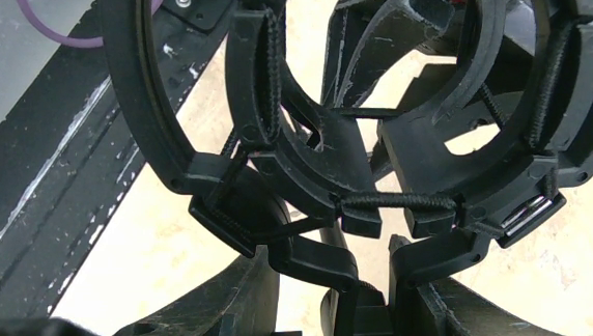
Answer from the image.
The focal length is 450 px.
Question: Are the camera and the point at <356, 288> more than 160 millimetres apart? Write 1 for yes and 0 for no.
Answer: 0

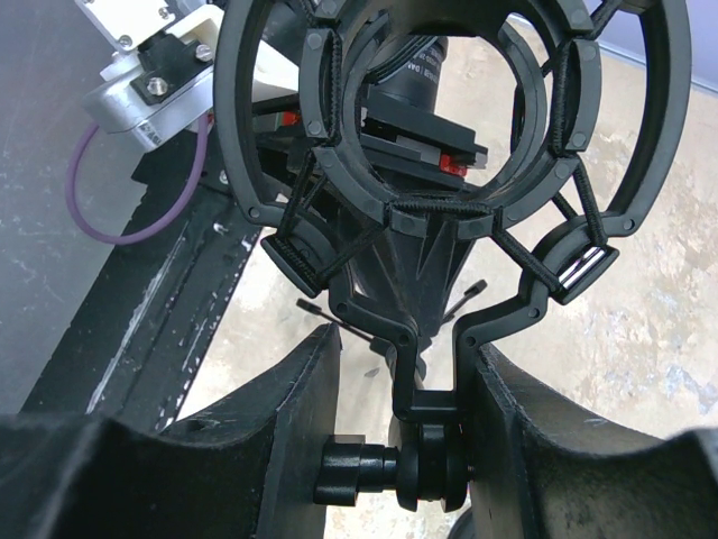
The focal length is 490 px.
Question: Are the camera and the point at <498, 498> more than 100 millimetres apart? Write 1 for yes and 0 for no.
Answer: 0

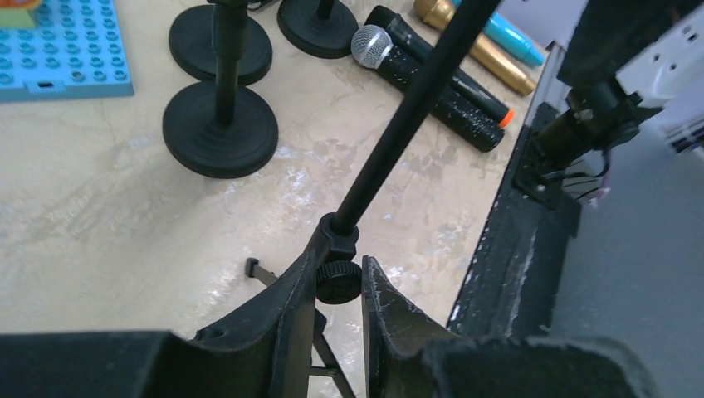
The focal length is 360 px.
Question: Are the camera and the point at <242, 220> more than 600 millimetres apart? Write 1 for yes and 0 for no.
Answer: 0

